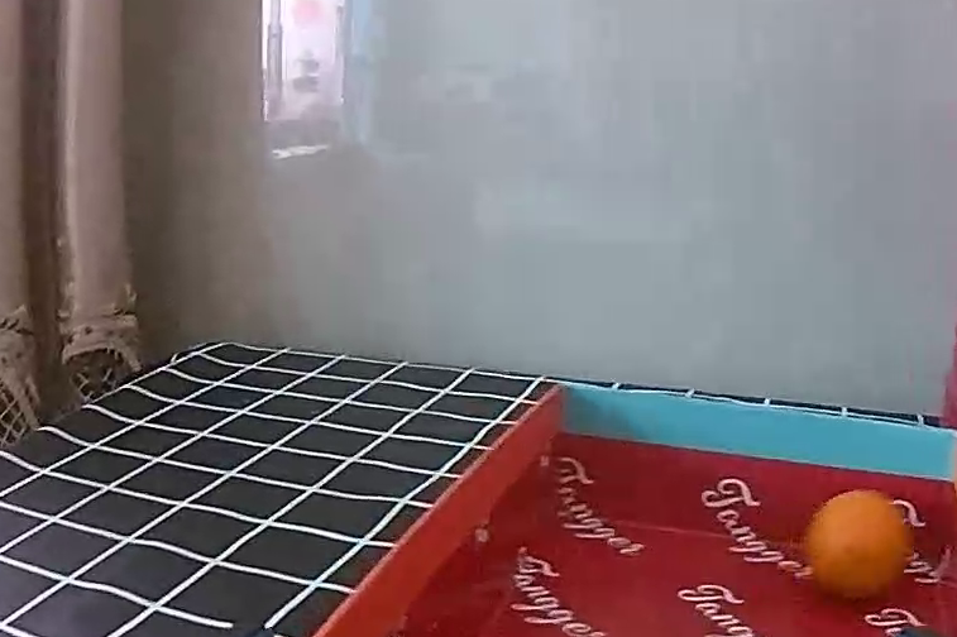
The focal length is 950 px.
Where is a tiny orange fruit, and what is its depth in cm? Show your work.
Position in the image: (860, 544)
Edge pixels: (842, 493), (872, 596)
Apparent size = √((872 - 842)² + (596 - 493)²) = 107 px
Real size ≈ 4.1 cm
Depth = focal length × real size / apparent size = 950 × 4.1 / 107 = 36.4 cm
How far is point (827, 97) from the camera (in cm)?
54.8
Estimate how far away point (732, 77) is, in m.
0.56
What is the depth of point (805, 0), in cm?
53.5
